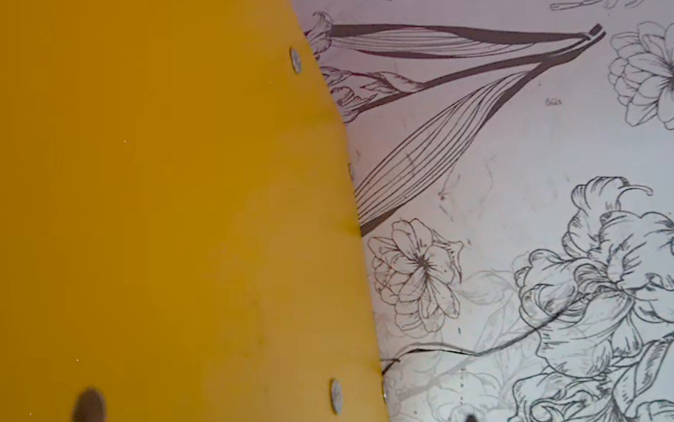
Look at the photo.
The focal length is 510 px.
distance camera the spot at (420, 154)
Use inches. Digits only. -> 13.6
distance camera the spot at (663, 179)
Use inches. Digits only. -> 12.3
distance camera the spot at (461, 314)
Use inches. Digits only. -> 12.4
